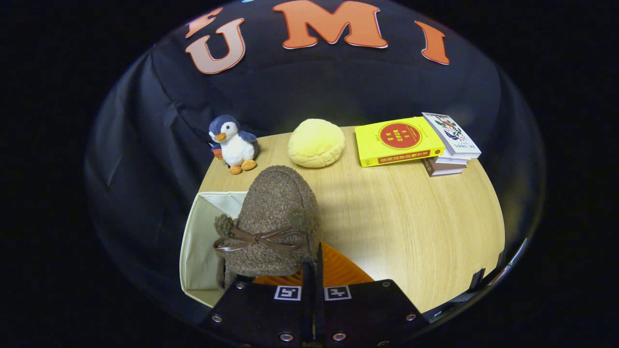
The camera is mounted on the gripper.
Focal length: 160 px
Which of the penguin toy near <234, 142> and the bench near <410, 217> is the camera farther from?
It's the penguin toy.

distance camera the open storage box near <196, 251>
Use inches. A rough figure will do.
It's 9 inches away.

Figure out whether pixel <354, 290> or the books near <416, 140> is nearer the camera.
Pixel <354, 290>, I think.

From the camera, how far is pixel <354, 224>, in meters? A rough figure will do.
Approximately 0.36 meters.

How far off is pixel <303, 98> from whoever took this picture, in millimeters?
Somewhere near 552 millimeters.

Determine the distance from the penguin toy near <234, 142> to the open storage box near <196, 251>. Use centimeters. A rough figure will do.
About 38 centimeters, straight-line.

